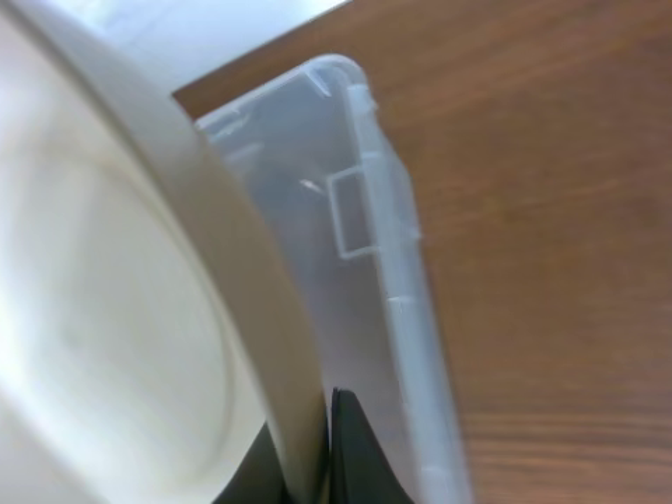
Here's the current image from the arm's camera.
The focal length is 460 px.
how far between the spot at <487, 319> and the spot at <294, 93>
Use centimetres. Leave out the unit.
Answer:
21.0
Quick one: depth of the spot at <487, 319>? Use centimetres. Leave out the unit.
Answer:
34.0
Taking the spot at <314, 115> as the reference, how far behind it is the spot at <298, 202> in depth? Use centimetres. Leave out the unit.
Answer:
11.2
What's the range from the camera to the spot at <511, 312>? Use centimetres. Leave out the unit.
Answer:
33.3
Depth estimate for the spot at <294, 93>, please. Use centimetres. Leave out the unit.
Answer:
28.7
Could you tell me how far apart the spot at <314, 115> and the spot at <669, 72> really are? Use centimetres. Leave out the unit.
Answer:
23.7
What is the depth value of the spot at <669, 72>? Use centimetres. Leave out the unit.
Answer:
31.3
